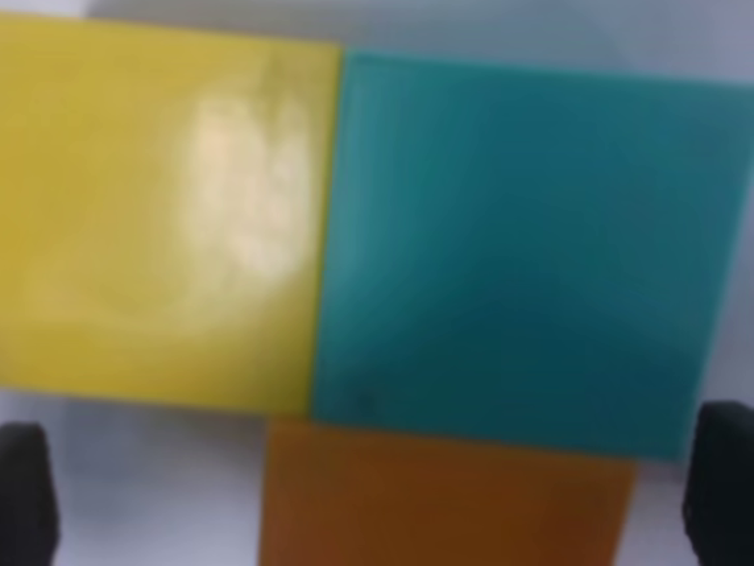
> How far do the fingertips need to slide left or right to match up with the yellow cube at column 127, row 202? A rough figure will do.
3cm left.
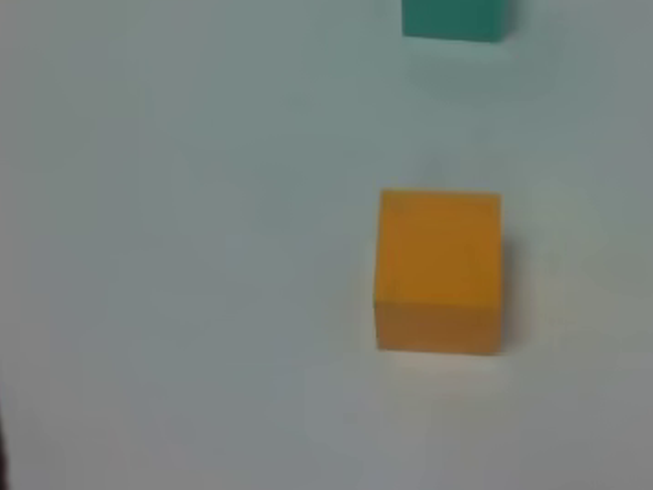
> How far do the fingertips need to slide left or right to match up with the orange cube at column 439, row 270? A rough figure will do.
3cm right.
